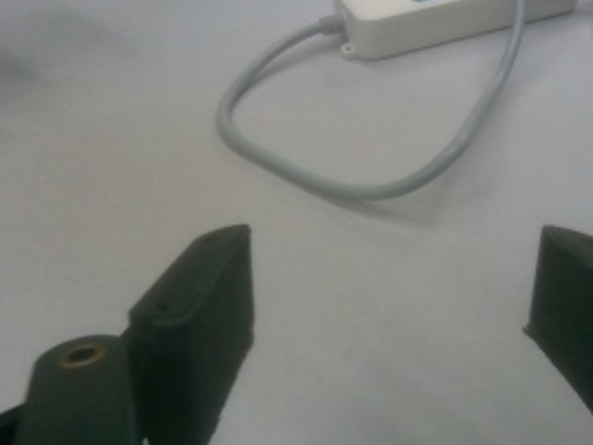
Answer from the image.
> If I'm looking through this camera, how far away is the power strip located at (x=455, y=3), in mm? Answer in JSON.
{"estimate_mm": 299}
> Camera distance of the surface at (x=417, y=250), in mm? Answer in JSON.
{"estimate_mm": 205}
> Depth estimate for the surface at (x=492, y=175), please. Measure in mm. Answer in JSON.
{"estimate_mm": 228}
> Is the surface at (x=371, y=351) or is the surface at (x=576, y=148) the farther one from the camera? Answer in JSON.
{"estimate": "surface at (x=576, y=148)"}
